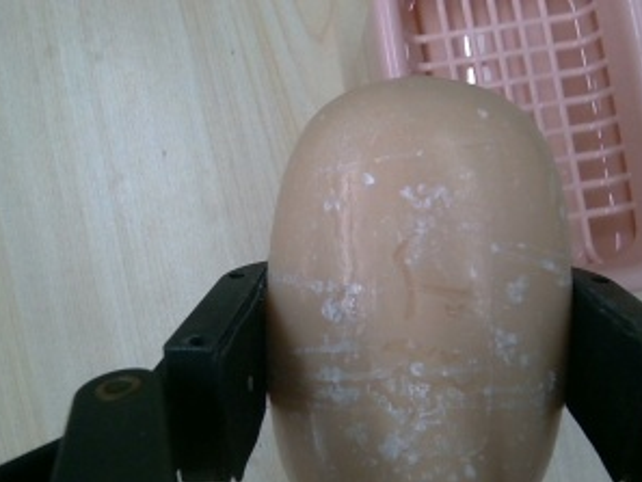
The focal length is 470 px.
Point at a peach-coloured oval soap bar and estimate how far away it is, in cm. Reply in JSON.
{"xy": [418, 297], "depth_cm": 6.9}
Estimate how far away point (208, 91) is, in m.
0.17
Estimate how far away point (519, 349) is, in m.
0.07
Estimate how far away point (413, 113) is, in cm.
7.4
